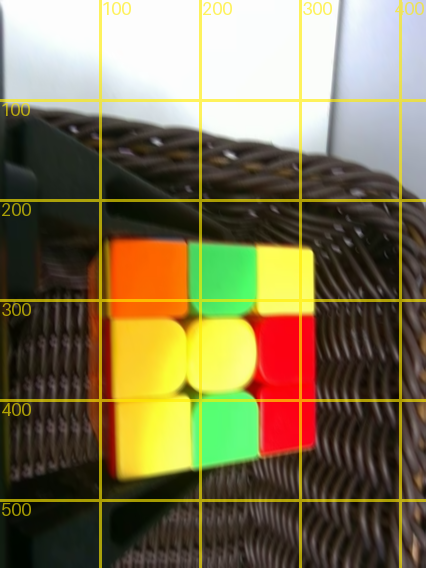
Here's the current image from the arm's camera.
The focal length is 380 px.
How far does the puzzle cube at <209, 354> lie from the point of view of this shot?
9.7 cm

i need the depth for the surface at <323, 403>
15.0 cm

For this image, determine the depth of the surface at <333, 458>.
13.9 cm

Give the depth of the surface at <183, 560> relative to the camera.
17.9 cm

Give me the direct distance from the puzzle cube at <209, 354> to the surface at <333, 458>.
7.9 cm

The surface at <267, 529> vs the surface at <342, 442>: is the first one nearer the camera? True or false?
False

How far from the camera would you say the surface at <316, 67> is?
27.0 cm

